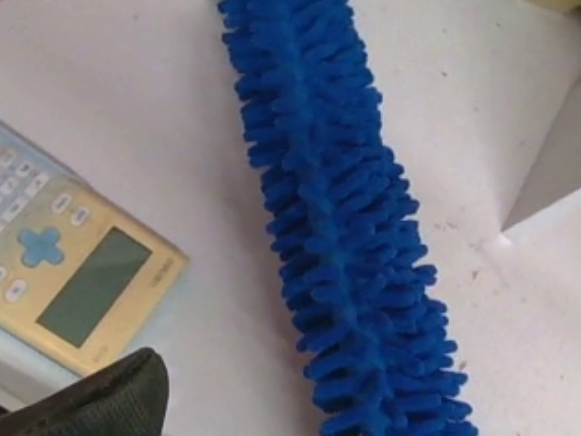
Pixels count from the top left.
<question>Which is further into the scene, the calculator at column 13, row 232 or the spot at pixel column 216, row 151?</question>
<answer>The spot at pixel column 216, row 151.</answer>
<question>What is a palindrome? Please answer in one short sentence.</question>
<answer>A palindrome is a word or phrase that reads the same forwards and backwards.</answer>
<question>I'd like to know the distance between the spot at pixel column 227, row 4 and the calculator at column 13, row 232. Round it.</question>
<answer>6 inches.</answer>
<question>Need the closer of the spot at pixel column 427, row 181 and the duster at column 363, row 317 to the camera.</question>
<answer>The duster at column 363, row 317.</answer>
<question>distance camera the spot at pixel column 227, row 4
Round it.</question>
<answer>16 inches.</answer>
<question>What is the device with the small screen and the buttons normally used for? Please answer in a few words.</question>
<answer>Performing mathematical calculations</answer>
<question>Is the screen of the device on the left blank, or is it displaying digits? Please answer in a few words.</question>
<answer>It is blank.</answer>
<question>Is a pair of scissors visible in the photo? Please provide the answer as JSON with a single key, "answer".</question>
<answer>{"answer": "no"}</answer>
